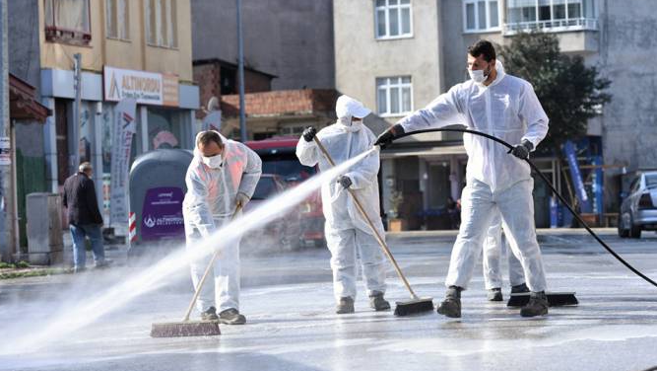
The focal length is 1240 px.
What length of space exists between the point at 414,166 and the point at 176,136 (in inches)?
464

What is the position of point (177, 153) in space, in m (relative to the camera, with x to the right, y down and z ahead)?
(-2.55, -0.54, 21.03)

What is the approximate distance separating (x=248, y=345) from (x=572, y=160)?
34947mm

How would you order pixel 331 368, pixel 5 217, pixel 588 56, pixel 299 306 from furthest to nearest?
pixel 588 56, pixel 5 217, pixel 299 306, pixel 331 368

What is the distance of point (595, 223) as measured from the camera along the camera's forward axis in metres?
41.5

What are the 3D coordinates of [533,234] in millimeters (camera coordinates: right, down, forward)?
(1613, 384, 9781)

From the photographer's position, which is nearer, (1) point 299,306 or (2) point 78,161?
(1) point 299,306

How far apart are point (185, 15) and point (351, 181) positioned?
28077mm

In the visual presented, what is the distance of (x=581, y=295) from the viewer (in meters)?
11.4

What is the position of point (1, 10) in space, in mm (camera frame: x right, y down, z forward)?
(-5864, -3135, 22284)

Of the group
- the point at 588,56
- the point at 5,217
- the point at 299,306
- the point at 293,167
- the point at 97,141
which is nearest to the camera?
the point at 299,306

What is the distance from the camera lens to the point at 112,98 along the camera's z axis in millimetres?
33190

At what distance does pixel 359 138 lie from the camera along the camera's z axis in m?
11.2

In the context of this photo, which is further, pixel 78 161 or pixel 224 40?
pixel 224 40

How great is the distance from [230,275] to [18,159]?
1819 centimetres

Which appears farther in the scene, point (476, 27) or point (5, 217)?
point (476, 27)

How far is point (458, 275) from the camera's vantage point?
9.66m

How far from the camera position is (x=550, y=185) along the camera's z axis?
401 inches

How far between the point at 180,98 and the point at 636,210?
15.8 meters

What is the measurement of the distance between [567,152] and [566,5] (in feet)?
18.7

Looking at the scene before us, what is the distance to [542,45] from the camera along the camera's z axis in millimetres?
42747

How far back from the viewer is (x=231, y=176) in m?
10.7

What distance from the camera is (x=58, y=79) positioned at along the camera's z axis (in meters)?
31.1
